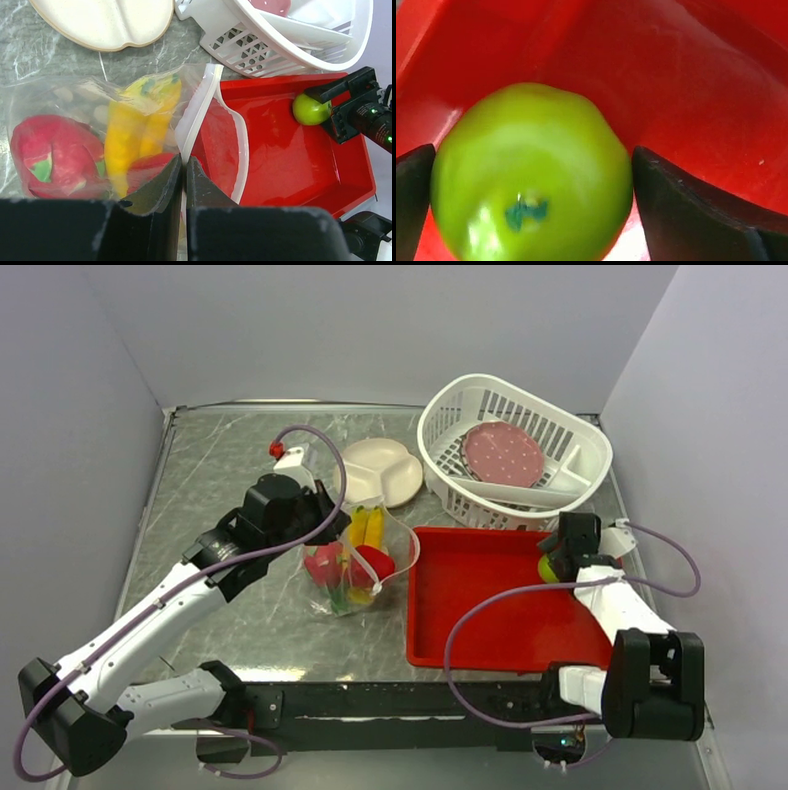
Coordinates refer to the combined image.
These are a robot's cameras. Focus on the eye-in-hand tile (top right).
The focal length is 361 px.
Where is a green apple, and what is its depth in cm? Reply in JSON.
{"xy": [531, 182], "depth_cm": 10.9}
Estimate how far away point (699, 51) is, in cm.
15.5
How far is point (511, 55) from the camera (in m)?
0.17
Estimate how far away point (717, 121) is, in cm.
15.8
